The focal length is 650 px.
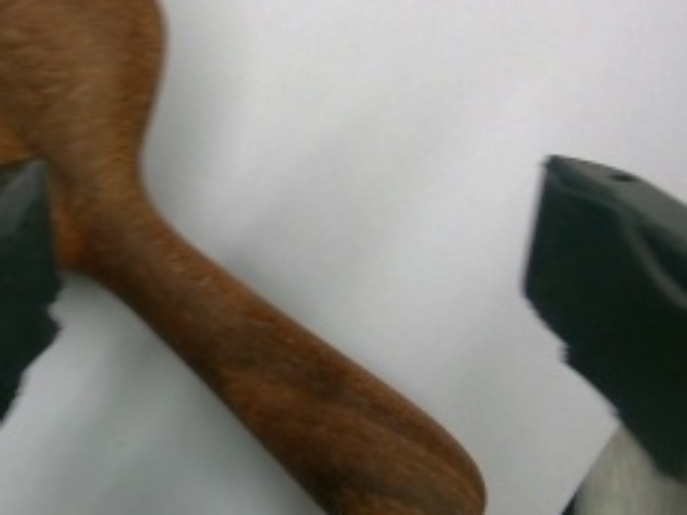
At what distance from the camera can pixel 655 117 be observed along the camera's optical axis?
18.0cm

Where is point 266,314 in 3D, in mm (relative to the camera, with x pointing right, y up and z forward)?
(-16, -11, 129)

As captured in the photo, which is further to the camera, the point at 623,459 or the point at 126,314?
the point at 623,459

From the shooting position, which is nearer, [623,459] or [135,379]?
[135,379]

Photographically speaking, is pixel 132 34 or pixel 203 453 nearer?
pixel 132 34

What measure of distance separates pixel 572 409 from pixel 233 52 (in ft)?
0.402

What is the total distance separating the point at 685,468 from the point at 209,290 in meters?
0.079

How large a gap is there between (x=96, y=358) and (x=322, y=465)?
0.184ft

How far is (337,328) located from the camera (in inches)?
6.21

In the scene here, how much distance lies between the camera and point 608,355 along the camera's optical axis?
0.306ft

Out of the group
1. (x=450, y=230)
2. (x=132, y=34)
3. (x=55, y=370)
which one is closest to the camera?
(x=132, y=34)

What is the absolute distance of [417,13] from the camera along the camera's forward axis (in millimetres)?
162

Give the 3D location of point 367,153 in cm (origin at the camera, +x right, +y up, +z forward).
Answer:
(0.5, 2.6, 15.9)

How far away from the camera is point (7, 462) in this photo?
0.450ft

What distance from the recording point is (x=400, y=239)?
16.2 centimetres

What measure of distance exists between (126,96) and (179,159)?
1.35 inches

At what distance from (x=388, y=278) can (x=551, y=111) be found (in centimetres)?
6.1

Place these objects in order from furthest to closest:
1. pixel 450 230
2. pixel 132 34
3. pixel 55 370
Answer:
pixel 450 230
pixel 55 370
pixel 132 34

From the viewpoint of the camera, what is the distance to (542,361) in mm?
172

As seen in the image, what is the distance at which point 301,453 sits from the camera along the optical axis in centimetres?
13.1

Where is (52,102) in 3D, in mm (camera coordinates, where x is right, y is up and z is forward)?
(-51, 27, 106)

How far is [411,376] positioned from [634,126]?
88mm

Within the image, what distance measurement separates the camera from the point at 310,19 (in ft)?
0.509
